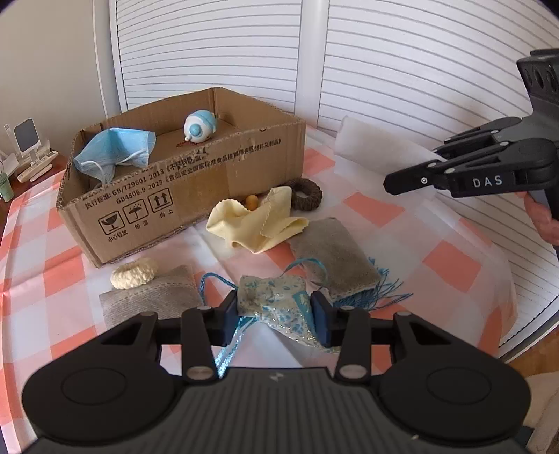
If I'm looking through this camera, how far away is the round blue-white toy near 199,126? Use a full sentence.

The estimated depth of the round blue-white toy near 199,126 from the camera is 0.328 metres.

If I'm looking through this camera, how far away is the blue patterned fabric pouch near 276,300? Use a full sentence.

The estimated depth of the blue patterned fabric pouch near 276,300 from the camera is 0.136 metres.

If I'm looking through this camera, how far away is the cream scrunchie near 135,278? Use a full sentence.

The estimated depth of the cream scrunchie near 135,278 from the camera is 0.174 metres.

